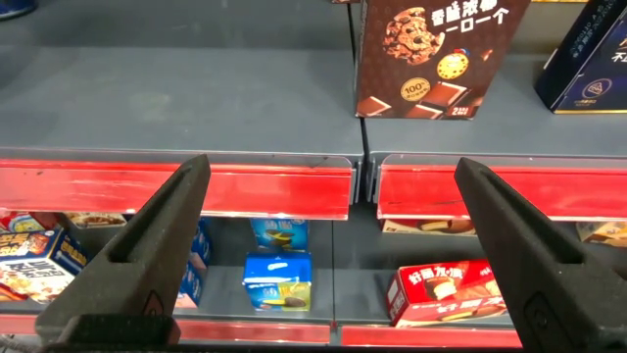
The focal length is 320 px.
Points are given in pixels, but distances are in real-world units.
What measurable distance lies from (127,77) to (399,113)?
237 mm

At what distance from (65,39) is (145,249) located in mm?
362

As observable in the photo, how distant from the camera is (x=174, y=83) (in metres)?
0.275

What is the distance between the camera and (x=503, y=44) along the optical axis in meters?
0.188

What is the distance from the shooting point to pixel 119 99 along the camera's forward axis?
0.263 m

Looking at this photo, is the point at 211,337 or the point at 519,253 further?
the point at 211,337

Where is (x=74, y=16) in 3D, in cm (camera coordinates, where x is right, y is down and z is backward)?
(-26.7, -18.0, -35.6)

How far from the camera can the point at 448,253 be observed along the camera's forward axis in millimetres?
600

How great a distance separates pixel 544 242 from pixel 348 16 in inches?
12.65

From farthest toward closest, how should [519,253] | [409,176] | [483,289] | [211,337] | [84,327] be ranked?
[211,337] → [483,289] → [409,176] → [519,253] → [84,327]

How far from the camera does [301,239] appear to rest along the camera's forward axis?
0.567 m

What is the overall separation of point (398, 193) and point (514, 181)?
0.078 metres

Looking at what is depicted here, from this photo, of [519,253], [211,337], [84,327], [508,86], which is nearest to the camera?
[84,327]

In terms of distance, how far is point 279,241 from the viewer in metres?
0.573

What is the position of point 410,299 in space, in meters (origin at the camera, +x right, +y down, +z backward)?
(0.139, 0.175, -0.450)

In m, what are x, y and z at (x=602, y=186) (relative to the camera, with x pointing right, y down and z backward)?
(0.196, 0.007, -0.214)

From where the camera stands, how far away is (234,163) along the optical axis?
0.225 meters

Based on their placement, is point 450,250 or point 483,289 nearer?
point 483,289

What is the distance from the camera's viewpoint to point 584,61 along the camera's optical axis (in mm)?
205

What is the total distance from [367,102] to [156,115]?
164 millimetres

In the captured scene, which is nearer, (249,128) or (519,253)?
(519,253)

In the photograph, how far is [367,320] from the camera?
1.743ft

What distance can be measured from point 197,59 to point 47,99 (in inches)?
5.01
